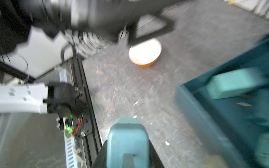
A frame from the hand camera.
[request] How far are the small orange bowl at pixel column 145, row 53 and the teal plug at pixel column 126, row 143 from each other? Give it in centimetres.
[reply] Roughly 40.5 cm.
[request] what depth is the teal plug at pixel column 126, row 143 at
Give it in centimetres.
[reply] Roughly 6.0 cm.
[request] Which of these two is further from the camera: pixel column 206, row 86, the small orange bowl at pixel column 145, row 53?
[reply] The small orange bowl at pixel column 145, row 53.
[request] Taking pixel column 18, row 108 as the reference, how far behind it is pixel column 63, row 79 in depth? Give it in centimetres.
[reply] Roughly 26.2 cm.
